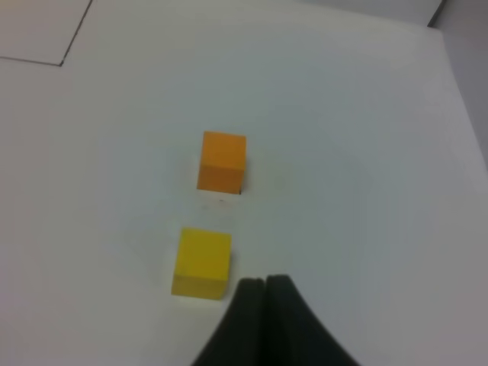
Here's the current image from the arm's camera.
**Question:** is the orange block at 223,163 thinner than 2 centimeters across
(Y/N)
**Answer:** N

**Question:** is the yellow cube at 200,276 thinner than 6 centimeters across
(Y/N)
**Answer:** Y

**Question:** Depth of the orange block at 223,163 from the viewer?
**Answer:** 41.6 centimeters

**Question:** What depth would a depth sensor at the camera report for the yellow cube at 200,276?
**Answer:** 35.2 centimeters

